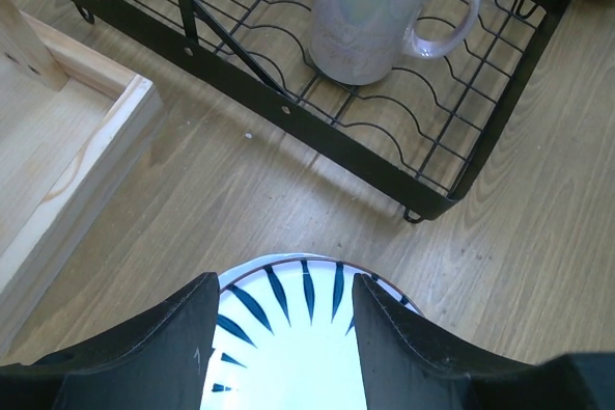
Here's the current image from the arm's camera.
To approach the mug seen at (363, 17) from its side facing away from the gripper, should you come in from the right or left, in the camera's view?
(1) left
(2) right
2
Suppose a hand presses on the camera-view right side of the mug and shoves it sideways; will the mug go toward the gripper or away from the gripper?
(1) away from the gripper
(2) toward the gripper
2
